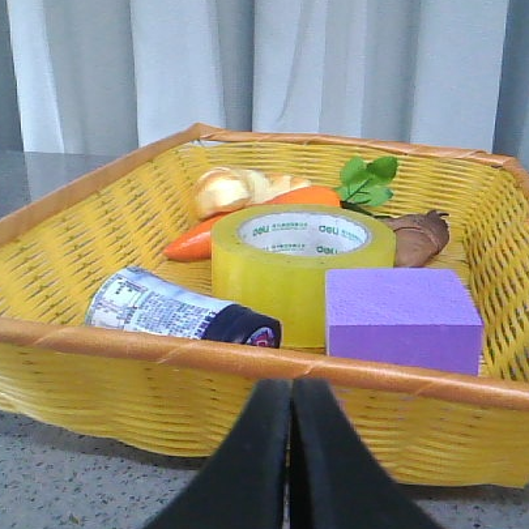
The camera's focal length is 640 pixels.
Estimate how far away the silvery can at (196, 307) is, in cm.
28.8
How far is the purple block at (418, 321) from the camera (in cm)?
25.3
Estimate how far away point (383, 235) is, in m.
0.378
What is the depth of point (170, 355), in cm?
21.3
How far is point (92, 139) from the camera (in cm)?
78.6
